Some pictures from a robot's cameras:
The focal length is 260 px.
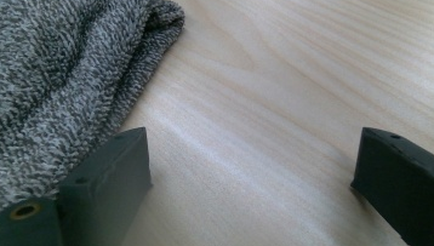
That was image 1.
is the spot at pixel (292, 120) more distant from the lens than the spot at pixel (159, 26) No
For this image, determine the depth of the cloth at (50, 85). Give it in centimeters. 11.0 cm
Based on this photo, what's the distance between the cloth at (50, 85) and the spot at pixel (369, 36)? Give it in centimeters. 15.4 cm
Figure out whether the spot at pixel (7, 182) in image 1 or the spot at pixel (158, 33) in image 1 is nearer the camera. The spot at pixel (7, 182) in image 1
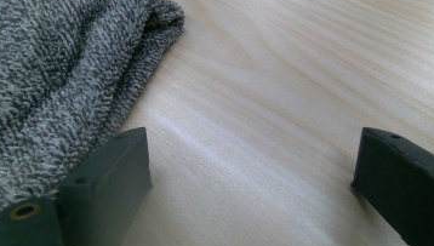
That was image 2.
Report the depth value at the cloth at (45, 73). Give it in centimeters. 10.9 cm
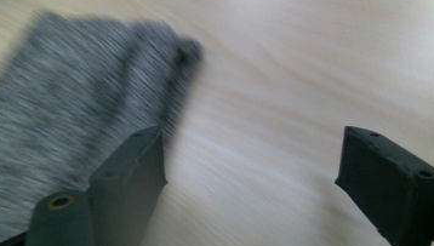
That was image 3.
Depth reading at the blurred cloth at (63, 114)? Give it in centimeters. 13.4 cm
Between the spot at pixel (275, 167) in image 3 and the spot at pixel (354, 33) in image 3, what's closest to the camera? The spot at pixel (275, 167) in image 3
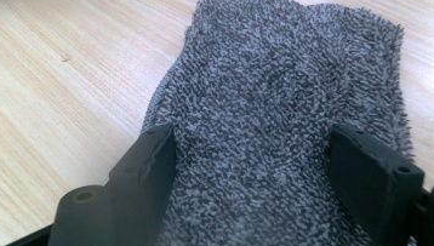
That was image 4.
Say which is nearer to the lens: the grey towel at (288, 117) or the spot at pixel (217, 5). The grey towel at (288, 117)
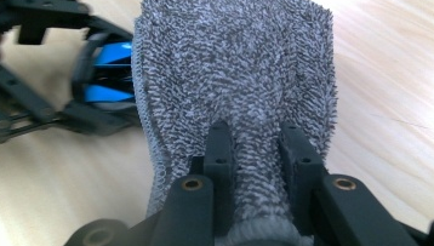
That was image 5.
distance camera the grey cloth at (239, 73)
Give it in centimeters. 9.8 cm
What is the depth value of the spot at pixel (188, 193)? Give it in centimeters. 6.1 cm
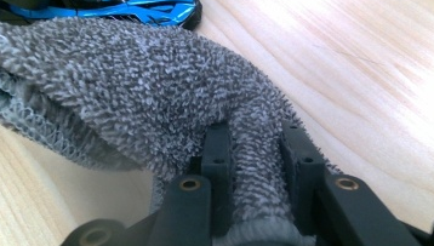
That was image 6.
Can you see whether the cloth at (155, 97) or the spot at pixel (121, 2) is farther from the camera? The spot at pixel (121, 2)
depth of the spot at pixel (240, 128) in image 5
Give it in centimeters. 8.6 cm
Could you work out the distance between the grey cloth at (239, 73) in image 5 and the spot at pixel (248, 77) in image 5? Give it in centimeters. 0.3 cm
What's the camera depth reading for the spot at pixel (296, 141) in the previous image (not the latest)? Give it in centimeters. 7.8 cm
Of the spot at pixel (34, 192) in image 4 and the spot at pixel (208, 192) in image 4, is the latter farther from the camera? No
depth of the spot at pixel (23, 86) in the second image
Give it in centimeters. 10.4 cm
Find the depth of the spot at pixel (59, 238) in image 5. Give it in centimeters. 16.9 cm
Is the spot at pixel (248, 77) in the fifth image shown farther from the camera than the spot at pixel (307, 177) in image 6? Yes
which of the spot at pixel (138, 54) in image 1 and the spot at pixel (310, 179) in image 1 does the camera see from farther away The spot at pixel (138, 54) in image 1
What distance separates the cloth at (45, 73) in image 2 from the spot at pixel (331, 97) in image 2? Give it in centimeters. 12.3 cm
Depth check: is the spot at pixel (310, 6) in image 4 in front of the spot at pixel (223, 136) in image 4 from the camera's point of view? No
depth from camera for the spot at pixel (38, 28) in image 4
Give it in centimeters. 17.0 cm
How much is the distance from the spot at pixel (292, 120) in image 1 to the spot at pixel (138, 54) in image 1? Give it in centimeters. 7.9 cm
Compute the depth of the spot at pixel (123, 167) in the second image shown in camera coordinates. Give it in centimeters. 7.2 cm
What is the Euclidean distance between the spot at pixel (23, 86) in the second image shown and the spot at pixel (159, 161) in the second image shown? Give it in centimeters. 5.9 cm
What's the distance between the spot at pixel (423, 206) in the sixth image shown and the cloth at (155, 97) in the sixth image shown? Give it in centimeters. 13.8 cm
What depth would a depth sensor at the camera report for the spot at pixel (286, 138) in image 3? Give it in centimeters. 13.1 cm
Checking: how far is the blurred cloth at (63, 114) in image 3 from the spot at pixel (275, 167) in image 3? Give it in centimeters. 10.7 cm
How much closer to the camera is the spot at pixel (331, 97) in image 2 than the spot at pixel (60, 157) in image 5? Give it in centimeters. 7.5 cm
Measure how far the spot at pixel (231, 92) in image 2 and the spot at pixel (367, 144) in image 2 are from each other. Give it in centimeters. 6.3 cm
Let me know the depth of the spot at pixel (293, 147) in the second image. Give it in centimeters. 10.9 cm
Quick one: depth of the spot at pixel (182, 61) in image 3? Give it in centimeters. 15.9 cm
